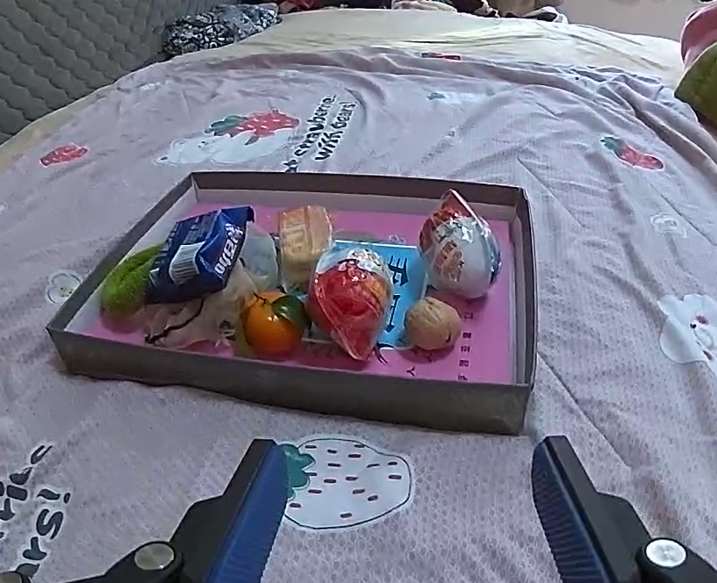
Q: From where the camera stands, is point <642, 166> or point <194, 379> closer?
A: point <194, 379>
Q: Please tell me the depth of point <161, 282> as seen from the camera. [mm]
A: 323
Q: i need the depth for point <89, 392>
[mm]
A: 297
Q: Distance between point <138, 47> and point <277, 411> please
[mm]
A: 1187
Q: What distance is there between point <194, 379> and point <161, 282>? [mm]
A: 70
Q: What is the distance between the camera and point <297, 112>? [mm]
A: 658
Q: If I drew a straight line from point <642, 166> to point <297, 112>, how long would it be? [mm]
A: 419
